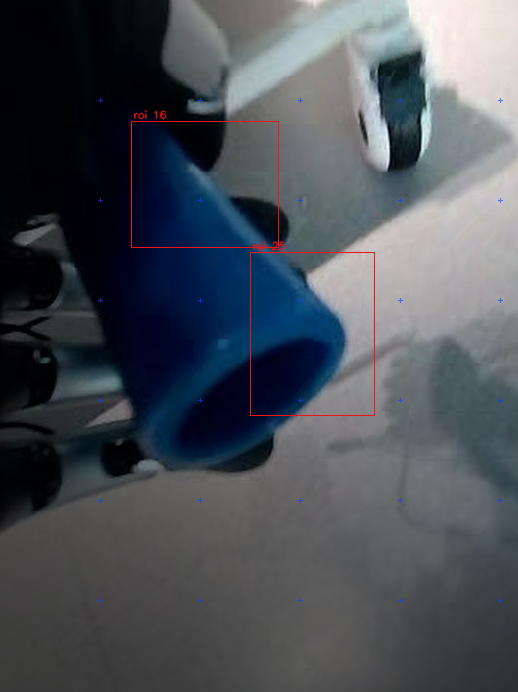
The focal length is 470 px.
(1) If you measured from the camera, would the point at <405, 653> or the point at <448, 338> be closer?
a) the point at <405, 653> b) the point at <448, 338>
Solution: a) the point at <405, 653>
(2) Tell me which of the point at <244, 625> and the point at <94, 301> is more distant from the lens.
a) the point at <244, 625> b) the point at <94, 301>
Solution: a) the point at <244, 625>
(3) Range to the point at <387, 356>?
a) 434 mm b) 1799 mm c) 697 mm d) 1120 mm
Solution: a) 434 mm
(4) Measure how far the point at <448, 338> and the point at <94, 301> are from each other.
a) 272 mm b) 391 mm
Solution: b) 391 mm
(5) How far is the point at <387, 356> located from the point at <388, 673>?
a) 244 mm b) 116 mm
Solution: a) 244 mm
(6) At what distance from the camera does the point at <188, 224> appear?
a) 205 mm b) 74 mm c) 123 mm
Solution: b) 74 mm
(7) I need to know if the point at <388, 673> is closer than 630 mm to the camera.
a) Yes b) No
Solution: a) Yes
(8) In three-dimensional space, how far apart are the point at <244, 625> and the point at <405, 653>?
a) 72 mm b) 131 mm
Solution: b) 131 mm
